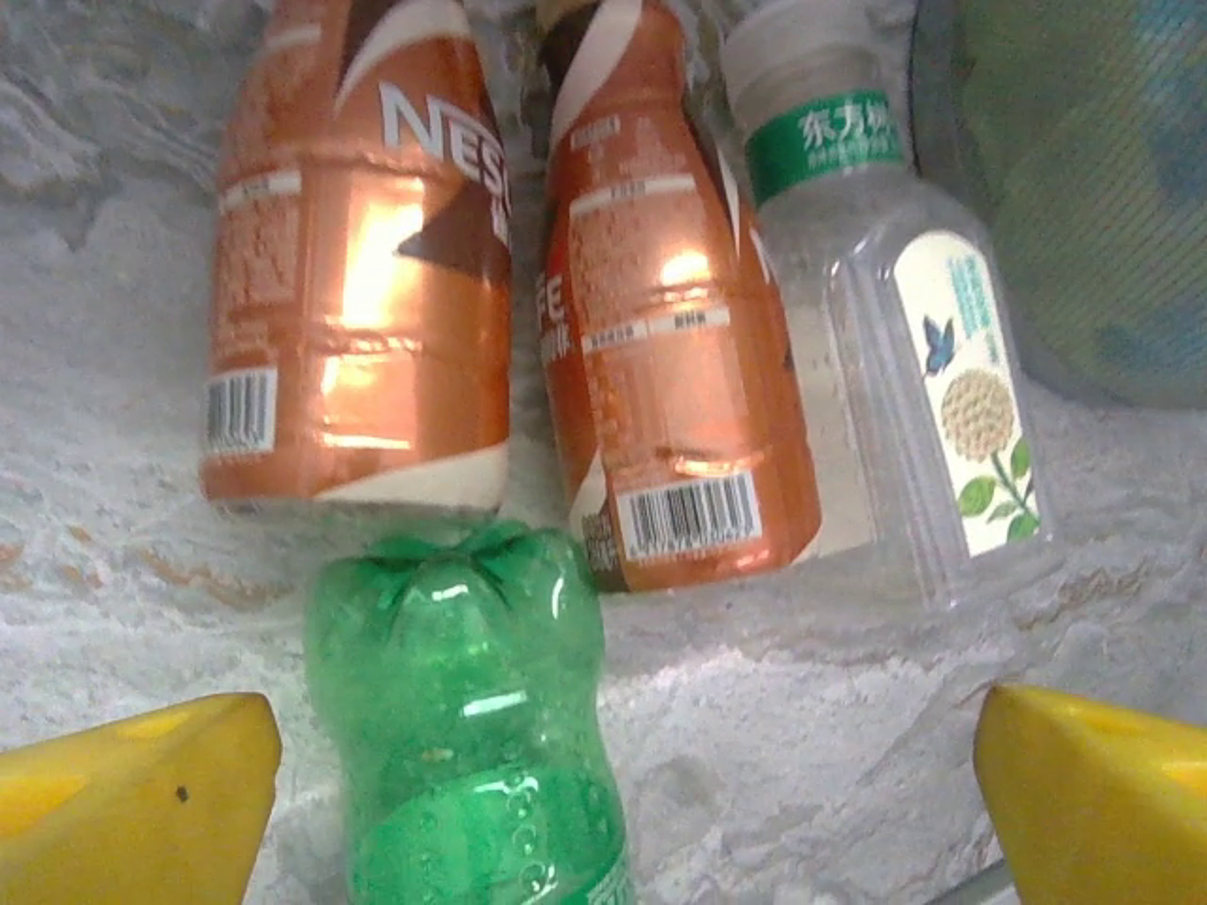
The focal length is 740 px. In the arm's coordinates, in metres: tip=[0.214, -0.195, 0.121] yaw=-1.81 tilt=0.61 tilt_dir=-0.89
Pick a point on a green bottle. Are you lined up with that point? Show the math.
Green bottle: at (472, 736)
Where the gripper would land if it went straight down: (511, 642)
Offset right in the image ≈ -0.007 m
Offset up in the image ≈ -0.018 m
Image right, in the arm's axes = (cos(yaw), sin(yaw)) = (cos(-1.81), sin(-1.81)) = (-0.237, -0.972)
Image up, in the arm's axes = (-sin(yaw), cos(yaw)) = (0.972, -0.237)
Move = offset right · image right + offset up · image up = -0.007 · (-0.237, -0.972) + (-0.018) · (0.972, -0.237) = (-0.016, 0.011) m
Target = tip + move = (0.214, -0.195) + (-0.016, 0.011) = (0.198, -0.184) m
Length of the move = √((-0.016)² + 0.011²) = 0.019 m
Lined up (within 0.02 m)? 0.019 < 0.02, so yes
